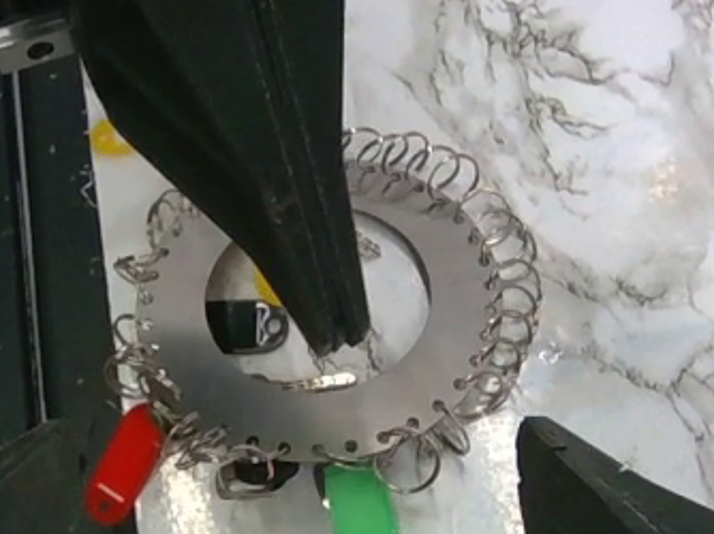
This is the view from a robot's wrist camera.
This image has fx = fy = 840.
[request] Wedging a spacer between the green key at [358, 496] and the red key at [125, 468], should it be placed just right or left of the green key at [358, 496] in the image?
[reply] left
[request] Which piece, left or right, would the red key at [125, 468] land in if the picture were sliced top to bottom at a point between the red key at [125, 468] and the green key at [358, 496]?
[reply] left
